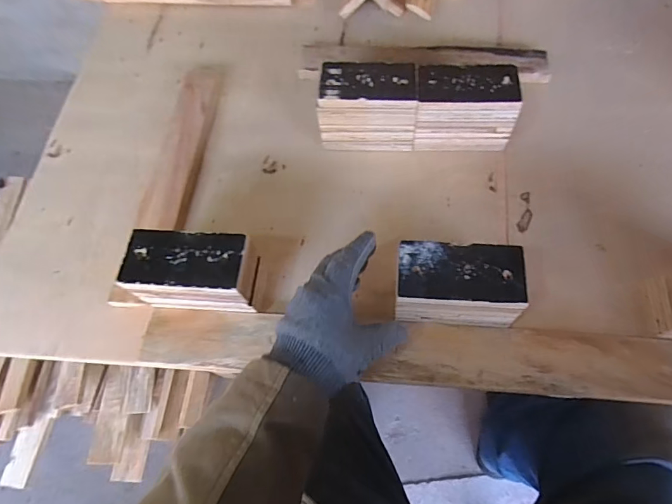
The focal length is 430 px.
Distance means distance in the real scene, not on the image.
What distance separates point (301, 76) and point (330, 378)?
441 mm

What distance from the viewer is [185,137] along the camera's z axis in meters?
0.574

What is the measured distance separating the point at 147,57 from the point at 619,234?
27.49 inches

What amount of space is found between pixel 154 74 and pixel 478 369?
60.3cm

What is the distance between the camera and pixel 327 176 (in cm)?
54.9

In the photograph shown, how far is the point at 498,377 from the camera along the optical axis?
41.4 cm

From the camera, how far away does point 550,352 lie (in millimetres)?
425

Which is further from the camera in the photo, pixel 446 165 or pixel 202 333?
pixel 446 165

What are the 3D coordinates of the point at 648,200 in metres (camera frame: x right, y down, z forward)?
(0.377, -0.062, 0.491)

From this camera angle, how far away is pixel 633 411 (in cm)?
48.6

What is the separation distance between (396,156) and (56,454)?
1.042 m

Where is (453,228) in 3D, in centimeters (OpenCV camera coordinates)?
(14.2, -2.9, 50.4)

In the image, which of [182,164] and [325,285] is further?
[182,164]

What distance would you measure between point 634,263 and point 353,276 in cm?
32.8

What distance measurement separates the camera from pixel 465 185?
0.525 meters

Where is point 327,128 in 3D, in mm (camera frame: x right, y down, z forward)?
(-9, -149, 516)

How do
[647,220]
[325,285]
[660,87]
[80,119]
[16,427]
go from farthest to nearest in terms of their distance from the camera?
[16,427], [80,119], [660,87], [647,220], [325,285]

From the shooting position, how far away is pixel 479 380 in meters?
0.416

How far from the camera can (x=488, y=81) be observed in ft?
1.565

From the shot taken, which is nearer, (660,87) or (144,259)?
(144,259)

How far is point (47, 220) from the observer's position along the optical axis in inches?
22.00

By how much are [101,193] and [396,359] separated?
1.418 ft

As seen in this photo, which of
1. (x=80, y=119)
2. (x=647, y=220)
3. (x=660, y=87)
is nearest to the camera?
(x=647, y=220)
